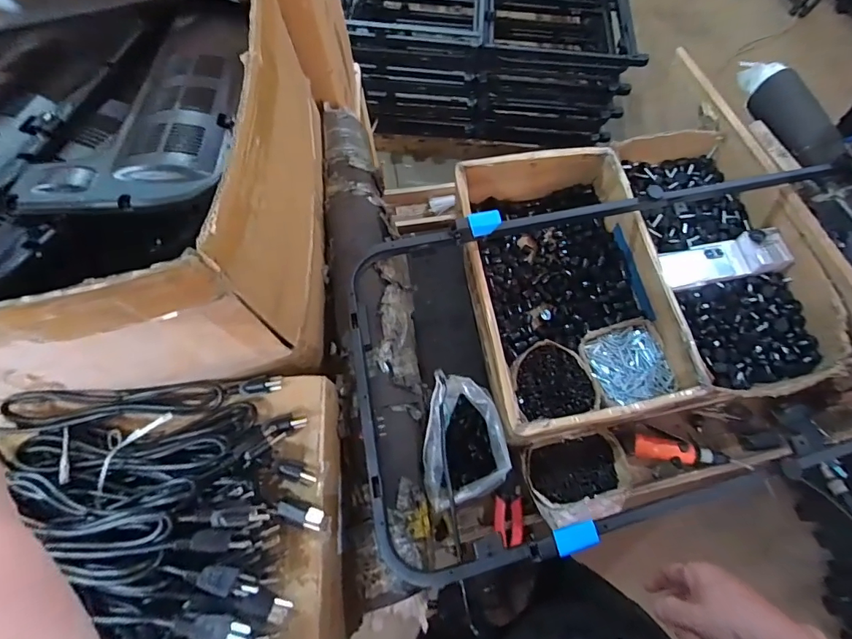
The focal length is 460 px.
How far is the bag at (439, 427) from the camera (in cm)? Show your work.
Opposite edges: (437, 370), (469, 501)
True size parallel to the image plane ≈ 21.7 cm
Size in the image = √((469 − 437)² + (501 − 370)²) = 135 px
Distance from the camera = focal length × true size / size in the image = 460 × 21.7 / 135 = 73.9 cm
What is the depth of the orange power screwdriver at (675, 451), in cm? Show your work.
Opposite edges: (633, 445), (729, 459)
True size parallel to the image plane ≈ 18.6 cm
Size in the image = √((729 − 633)² + (459 − 445)²) = 97 px
Distance from the camera = focal length × true size / size in the image = 460 × 18.6 / 97 = 88.2 cm
